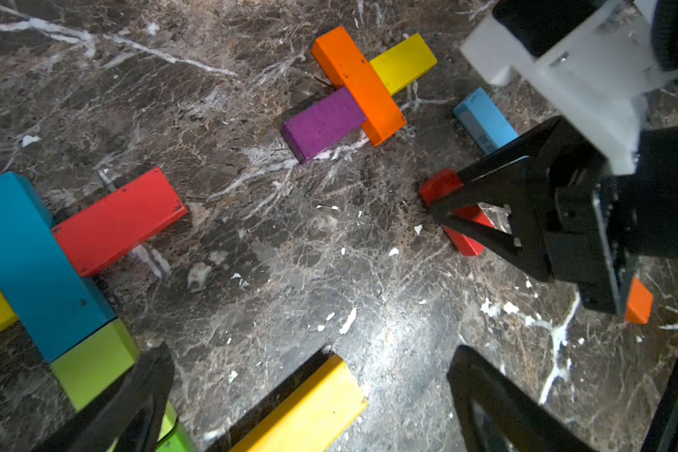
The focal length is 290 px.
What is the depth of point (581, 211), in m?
0.118
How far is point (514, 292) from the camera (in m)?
0.236
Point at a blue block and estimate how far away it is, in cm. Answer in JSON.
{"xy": [26, 268], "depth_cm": 14.2}
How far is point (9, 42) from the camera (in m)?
0.174
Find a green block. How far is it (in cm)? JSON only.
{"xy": [94, 359], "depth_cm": 14.3}
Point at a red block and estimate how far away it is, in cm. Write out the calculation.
Location: (119, 219)
Edge pixels: (104, 197), (135, 247)
Size in pixels = sqrt((135 - 104)^2 + (247 - 197)^2) = 59 px
Real size ≈ 3.1 cm
Depth = focal length * real size / size in pixels = 290 * 3.1 / 59 = 15.2 cm
